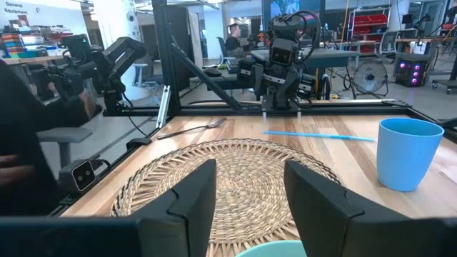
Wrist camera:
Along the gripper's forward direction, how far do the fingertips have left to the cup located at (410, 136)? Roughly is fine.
205 millimeters

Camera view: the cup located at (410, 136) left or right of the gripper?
right

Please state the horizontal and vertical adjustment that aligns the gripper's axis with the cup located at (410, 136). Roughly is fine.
243 millimeters right, 68 millimeters down

